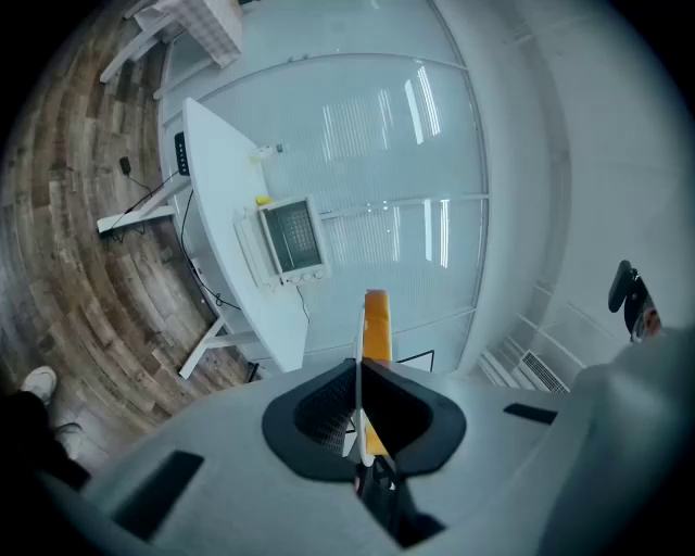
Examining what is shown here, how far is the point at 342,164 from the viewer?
2.745 ft

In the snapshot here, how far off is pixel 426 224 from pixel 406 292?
1.749 feet

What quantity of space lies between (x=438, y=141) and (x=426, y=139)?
92 millimetres

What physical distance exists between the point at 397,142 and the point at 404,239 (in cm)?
62.0

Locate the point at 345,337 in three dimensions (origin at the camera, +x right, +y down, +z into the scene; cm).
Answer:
(-4.3, 50.3, 135.1)

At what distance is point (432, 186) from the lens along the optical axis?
3.059ft

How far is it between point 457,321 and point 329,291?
4.326 feet

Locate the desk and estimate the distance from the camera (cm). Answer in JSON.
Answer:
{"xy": [224, 175], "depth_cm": 42.6}

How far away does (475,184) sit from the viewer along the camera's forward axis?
94.2 centimetres

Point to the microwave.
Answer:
[290, 238]

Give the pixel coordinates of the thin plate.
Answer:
[361, 343]

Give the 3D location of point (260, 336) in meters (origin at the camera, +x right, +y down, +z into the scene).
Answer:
(-0.320, 0.204, 0.517)

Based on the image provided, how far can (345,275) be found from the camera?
112.9 centimetres

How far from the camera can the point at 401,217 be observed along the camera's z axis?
100.8 cm

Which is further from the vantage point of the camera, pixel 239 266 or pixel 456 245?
pixel 456 245

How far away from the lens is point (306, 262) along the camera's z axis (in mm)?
823

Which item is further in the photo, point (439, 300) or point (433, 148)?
point (439, 300)

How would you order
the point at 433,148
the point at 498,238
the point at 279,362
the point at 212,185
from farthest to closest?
1. the point at 498,238
2. the point at 433,148
3. the point at 279,362
4. the point at 212,185

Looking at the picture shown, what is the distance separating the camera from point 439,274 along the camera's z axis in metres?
1.213

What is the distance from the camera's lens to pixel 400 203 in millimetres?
964
